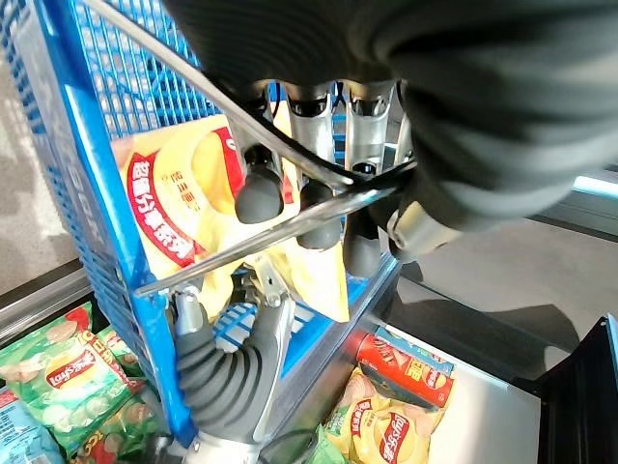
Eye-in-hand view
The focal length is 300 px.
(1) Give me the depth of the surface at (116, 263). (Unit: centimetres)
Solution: 19.0 cm.
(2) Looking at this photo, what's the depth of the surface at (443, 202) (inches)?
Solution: 2.7 in.
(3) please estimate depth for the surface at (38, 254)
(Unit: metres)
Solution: 0.532 m.
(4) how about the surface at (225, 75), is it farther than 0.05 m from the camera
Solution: Yes.
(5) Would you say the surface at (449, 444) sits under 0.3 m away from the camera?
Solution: No.
